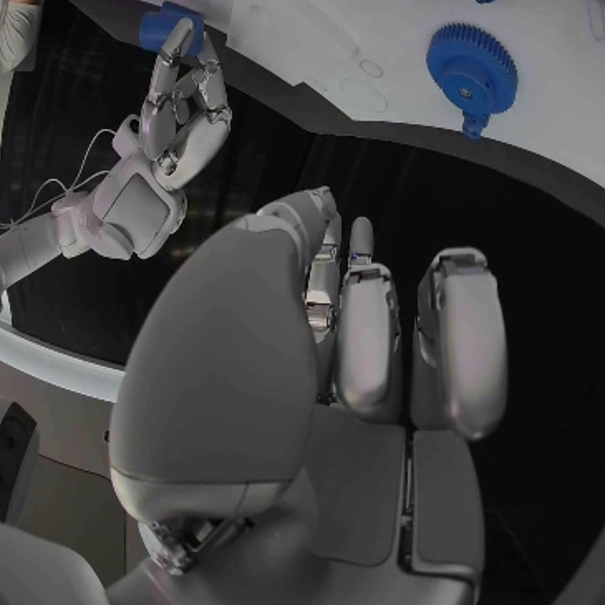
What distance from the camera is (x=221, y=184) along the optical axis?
0.94 m

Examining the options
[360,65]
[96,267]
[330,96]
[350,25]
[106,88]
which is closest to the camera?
[350,25]

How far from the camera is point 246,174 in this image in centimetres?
96.3

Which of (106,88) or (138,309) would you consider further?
(138,309)

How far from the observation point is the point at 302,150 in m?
0.98

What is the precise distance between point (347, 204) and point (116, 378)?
162.7 cm

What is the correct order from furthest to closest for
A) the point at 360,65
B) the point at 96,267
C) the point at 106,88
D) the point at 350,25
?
the point at 96,267 > the point at 106,88 > the point at 360,65 > the point at 350,25

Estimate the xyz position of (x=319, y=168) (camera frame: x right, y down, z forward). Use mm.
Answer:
(70, -422, 824)

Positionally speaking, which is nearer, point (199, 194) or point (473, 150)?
point (473, 150)

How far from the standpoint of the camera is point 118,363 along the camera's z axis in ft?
3.97

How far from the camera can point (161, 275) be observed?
1.03 metres

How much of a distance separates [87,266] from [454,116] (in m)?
1.43

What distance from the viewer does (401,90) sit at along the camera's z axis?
0.543 feet

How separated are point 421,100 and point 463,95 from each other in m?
0.08

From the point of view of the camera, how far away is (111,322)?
104.4 cm

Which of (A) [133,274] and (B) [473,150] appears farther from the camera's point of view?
(A) [133,274]

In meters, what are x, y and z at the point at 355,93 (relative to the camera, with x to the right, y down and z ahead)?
(0.068, -0.199, 0.221)

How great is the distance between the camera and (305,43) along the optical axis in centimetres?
14.8

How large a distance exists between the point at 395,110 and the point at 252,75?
282 mm

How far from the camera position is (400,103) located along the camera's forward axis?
0.619 ft

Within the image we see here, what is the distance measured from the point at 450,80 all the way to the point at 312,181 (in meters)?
0.83

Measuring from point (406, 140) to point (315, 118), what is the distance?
0.743 ft

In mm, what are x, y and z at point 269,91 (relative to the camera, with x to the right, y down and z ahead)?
(-64, -347, 379)
